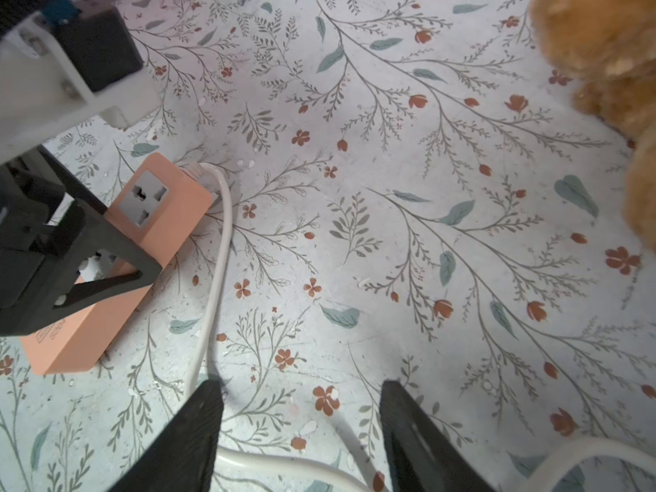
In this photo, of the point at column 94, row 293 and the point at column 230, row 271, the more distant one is the point at column 230, row 271.
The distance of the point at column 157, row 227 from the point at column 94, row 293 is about 5 centimeters.
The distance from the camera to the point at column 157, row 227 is 18 centimeters.
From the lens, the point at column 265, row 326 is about 20 centimeters away.
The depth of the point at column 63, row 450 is 18 centimeters.
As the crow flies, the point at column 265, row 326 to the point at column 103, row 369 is 14 centimeters.
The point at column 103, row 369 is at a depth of 20 centimeters.
